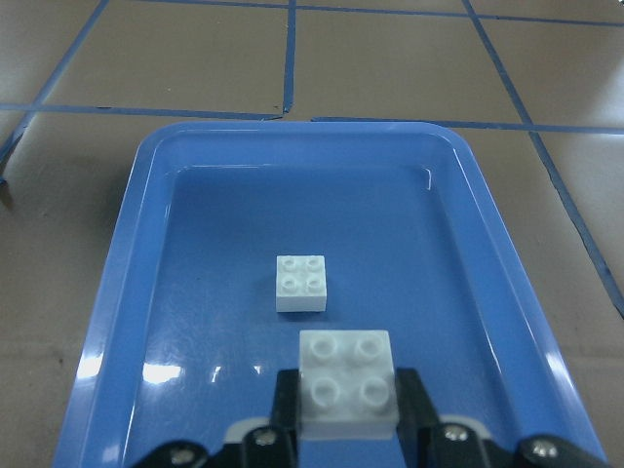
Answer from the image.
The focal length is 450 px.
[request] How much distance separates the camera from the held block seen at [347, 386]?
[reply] 14.9 cm
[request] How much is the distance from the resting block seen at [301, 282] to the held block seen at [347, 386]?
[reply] 14.1 cm
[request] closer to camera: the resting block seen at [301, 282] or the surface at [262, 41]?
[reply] the resting block seen at [301, 282]
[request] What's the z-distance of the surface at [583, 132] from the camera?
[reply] 44.1 cm
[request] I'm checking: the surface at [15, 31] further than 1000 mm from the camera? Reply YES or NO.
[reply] NO
